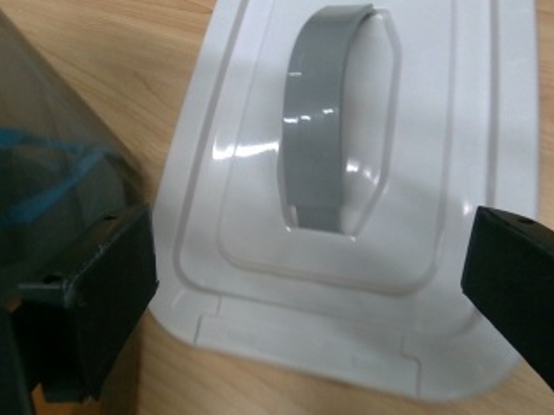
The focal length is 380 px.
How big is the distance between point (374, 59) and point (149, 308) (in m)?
0.17

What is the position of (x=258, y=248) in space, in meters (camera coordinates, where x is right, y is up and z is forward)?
(-0.009, -0.020, 0.182)

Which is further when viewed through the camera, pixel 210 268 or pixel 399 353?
pixel 210 268

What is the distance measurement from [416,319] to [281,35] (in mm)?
170

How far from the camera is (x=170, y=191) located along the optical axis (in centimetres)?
19.6

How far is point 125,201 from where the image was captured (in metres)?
0.18

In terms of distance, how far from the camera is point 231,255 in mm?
184

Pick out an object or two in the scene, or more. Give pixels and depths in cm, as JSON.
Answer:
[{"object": "grey handle", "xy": [333, 121], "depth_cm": 14.7}]

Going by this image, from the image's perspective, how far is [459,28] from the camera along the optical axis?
193 mm

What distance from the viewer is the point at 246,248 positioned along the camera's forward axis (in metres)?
0.18

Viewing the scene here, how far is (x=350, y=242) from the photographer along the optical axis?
0.17 meters

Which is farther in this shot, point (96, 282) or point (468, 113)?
point (468, 113)

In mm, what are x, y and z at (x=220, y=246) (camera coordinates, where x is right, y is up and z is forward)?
(-28, -19, 186)

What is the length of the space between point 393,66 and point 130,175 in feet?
0.49

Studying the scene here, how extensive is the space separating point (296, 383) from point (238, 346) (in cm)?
3.0

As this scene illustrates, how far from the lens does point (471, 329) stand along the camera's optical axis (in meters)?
0.15

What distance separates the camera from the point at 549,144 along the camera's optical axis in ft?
0.56

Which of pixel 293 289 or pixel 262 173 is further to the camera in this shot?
pixel 262 173
